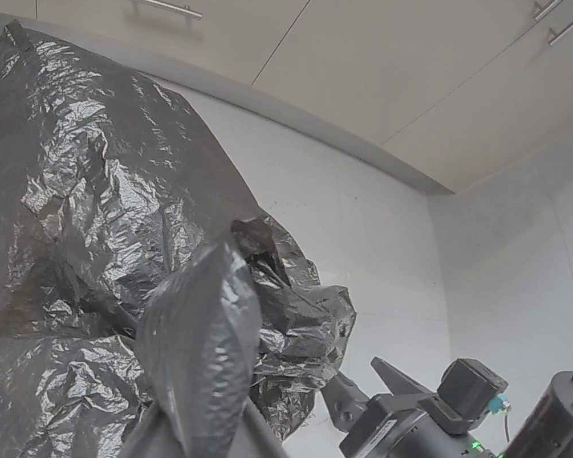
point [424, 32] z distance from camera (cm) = 47.6
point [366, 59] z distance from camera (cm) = 53.7
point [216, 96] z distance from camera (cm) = 64.6
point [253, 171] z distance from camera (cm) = 63.0
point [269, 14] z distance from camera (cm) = 43.8
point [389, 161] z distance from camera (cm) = 92.1
